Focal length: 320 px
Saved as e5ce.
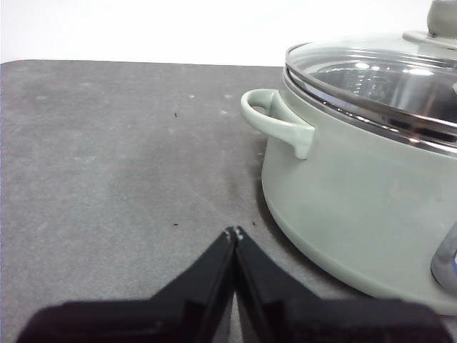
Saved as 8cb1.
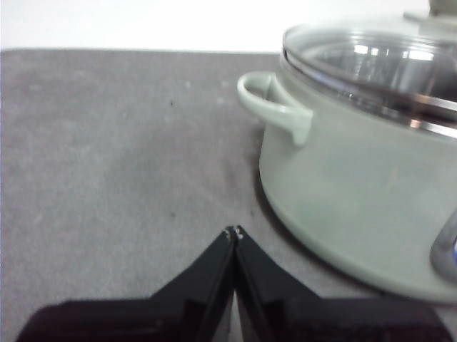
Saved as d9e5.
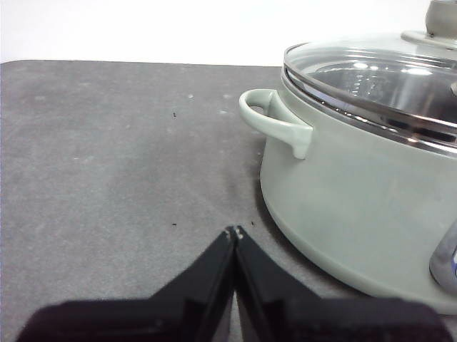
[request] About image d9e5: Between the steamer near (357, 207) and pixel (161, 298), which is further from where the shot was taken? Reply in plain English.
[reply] When pixel (161, 298) and the steamer near (357, 207) are compared by camera distance, the farther is the steamer near (357, 207).
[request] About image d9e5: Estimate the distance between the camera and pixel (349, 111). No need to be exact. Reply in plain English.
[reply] The camera is separated from pixel (349, 111) by 19 cm.
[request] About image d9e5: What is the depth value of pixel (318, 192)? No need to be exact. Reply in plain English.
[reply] The picture puts pixel (318, 192) at a depth of 22 cm.
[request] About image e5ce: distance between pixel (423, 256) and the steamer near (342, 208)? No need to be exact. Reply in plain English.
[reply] distance from pixel (423, 256) to the steamer near (342, 208) is roughly 5 cm
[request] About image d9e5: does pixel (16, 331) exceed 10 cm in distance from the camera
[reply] yes
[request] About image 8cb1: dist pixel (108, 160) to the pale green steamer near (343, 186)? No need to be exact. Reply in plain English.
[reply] Measured in 3D, the distance from pixel (108, 160) to the pale green steamer near (343, 186) is 26 cm.
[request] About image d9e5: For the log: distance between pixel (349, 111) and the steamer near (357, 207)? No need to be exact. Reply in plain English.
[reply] Between pixel (349, 111) and the steamer near (357, 207), the distance is 6 cm.
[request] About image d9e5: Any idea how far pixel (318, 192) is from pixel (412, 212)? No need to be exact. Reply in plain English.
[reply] Measured in 3D, the distance from pixel (318, 192) to pixel (412, 212) is 6 cm.
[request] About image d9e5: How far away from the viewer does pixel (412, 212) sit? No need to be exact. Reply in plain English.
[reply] The range from the camera to pixel (412, 212) is 19 cm.
